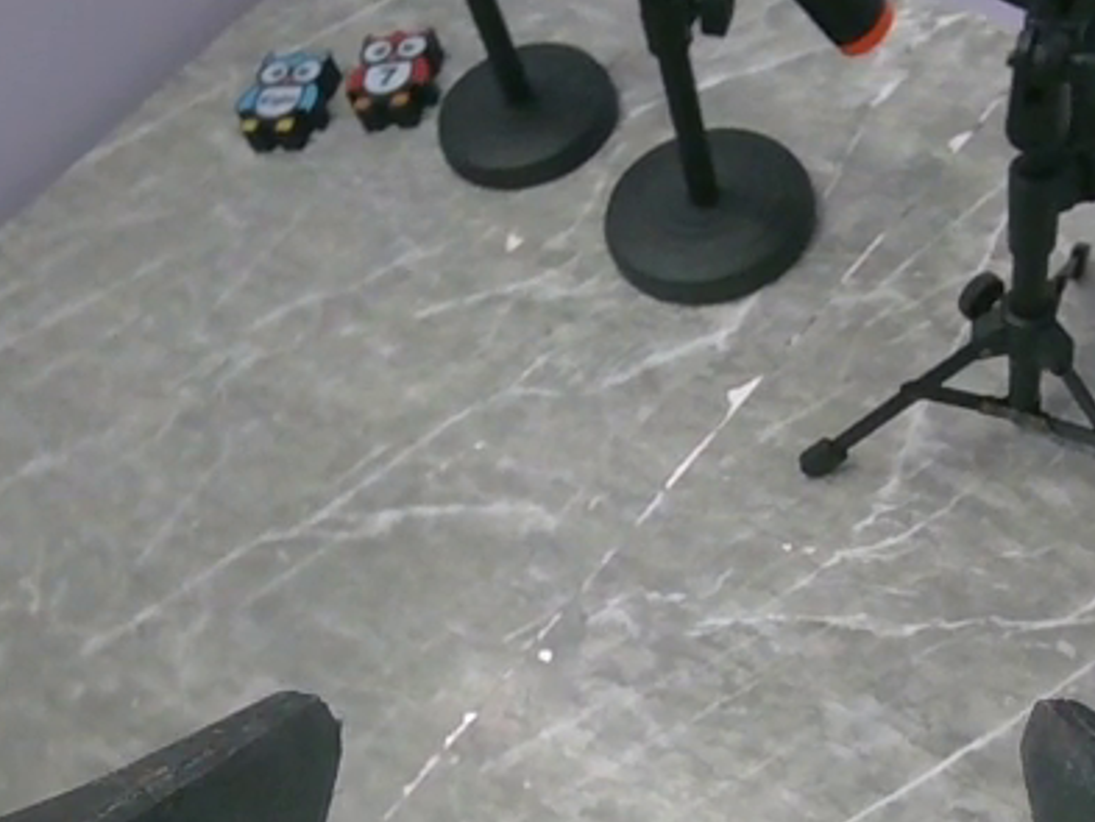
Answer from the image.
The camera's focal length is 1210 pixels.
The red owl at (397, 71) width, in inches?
About 2.3 in.
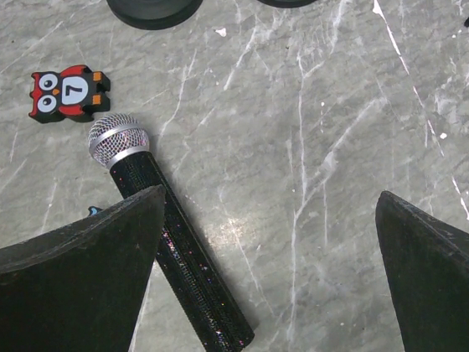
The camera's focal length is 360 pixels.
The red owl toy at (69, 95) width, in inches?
About 2.8 in.
